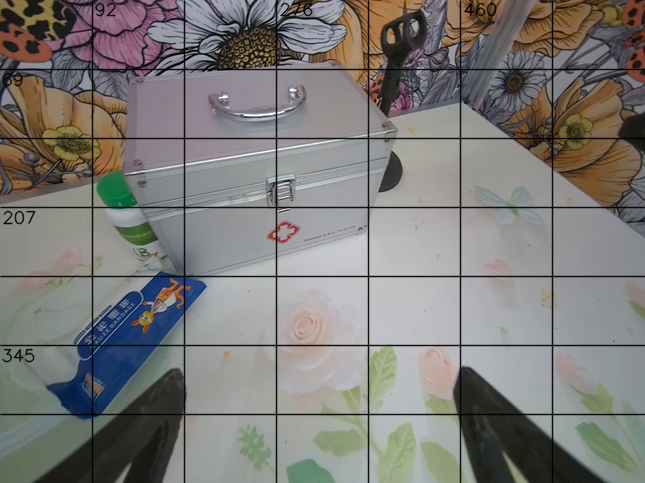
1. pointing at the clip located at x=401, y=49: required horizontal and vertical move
right by 0.098 m / up by 0.121 m
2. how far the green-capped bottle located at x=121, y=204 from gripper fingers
0.284 m
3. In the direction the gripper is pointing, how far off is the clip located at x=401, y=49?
0.339 m
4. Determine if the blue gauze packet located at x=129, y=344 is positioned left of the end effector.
yes
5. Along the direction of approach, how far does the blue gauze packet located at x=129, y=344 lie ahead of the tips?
0.127 m
